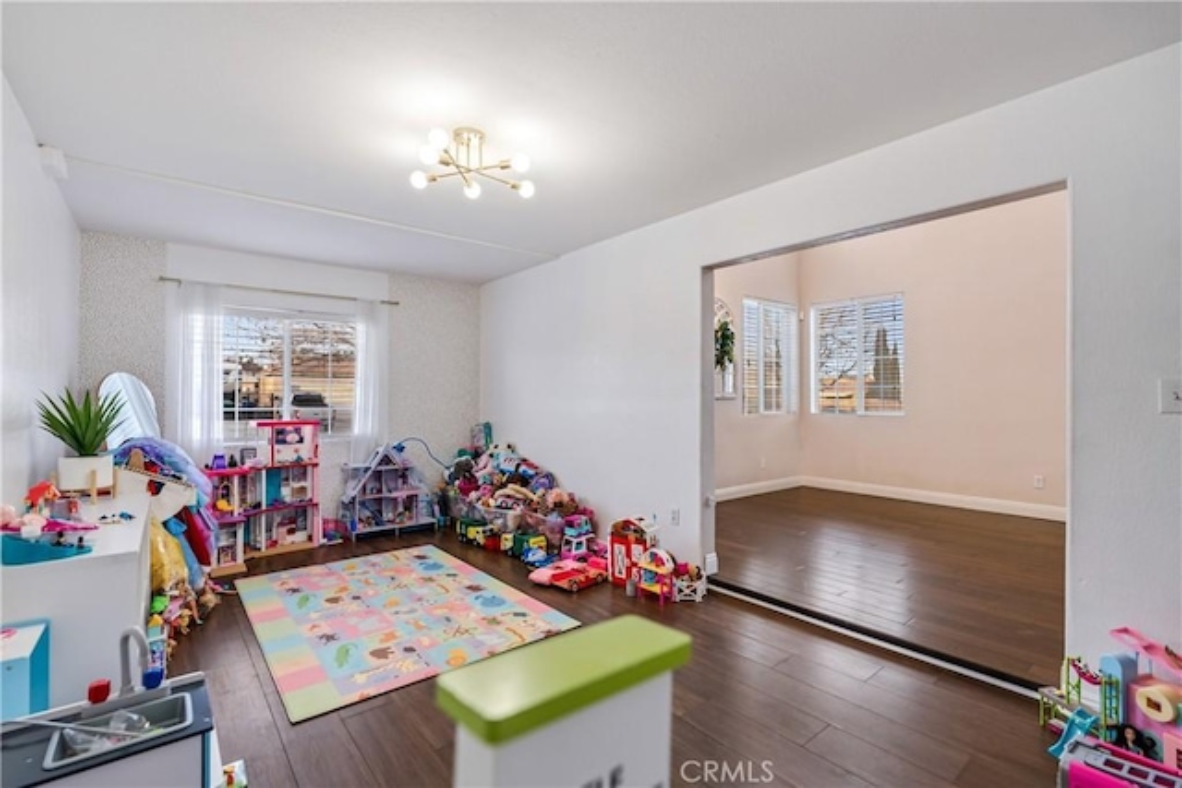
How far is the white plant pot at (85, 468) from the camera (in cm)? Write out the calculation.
Opposite edges: (56, 474), (114, 471)
True span ≈ 29.2 cm
Span in pixels = √((114 - 56)² + (474 - 471)²) = 58 px
Focal length ≈ 530 px
Depth = focal length × true span / span in pixels = 530 × 29.2 / 58 = 266.8 cm
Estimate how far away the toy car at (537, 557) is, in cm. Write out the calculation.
Opposite edges: (521, 558), (557, 558)
True span ≈ 27.9 cm
Span in pixels = 557 - 521 = 36 px
Depth = focal length × true span / span in pixels = 530 × 27.9 / 36 = 410.8 cm
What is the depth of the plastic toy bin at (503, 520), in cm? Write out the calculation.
Opposite edges: (480, 514), (521, 513)
True span ≈ 36.6 cm
Span in pixels = √((521 - 480)² + (514 - 513)²) = 41 px
Depth = focal length × true span / span in pixels = 530 × 36.6 / 41 = 473.1 cm
